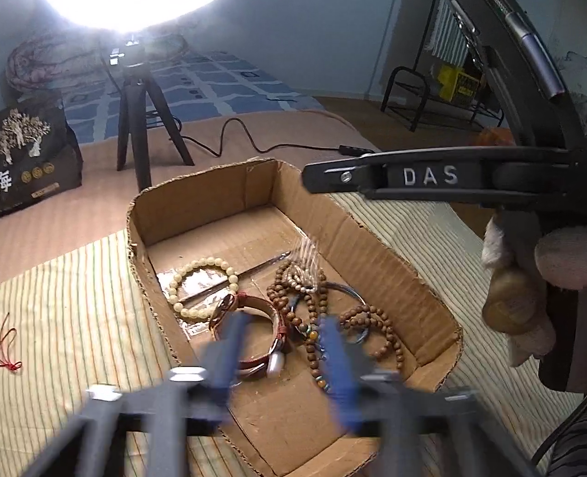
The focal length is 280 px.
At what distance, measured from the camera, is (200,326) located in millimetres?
209

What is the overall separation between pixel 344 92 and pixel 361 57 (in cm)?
29.7

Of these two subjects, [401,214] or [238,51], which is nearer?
[401,214]

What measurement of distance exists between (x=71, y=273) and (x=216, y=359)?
23.5 cm

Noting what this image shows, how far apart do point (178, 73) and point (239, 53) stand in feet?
2.365

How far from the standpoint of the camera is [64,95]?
0.623 metres

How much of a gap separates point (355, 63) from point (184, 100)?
61.40 inches

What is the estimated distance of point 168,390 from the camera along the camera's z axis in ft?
0.214

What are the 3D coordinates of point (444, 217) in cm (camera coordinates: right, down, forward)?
(22.6, -3.3, 38.4)

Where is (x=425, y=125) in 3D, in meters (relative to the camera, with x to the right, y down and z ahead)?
(0.963, -0.824, 1.790)

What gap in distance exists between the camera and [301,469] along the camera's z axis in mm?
140

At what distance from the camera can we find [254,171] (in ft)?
0.940

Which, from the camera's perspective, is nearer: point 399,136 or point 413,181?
point 413,181

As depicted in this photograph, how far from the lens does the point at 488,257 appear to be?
0.107 meters

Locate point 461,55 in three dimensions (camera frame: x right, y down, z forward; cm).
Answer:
(120.5, -130.4, 144.1)

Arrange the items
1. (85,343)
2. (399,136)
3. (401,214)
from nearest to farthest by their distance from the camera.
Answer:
(85,343) < (401,214) < (399,136)

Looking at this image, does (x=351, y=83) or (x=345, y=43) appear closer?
(x=345, y=43)

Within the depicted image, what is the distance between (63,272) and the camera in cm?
21.4

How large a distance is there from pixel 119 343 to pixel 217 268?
10.9cm

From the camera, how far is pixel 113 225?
27.4 centimetres

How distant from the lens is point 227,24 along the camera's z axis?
116.4cm

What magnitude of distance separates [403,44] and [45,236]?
2328 millimetres

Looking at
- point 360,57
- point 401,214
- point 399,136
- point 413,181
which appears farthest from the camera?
point 360,57
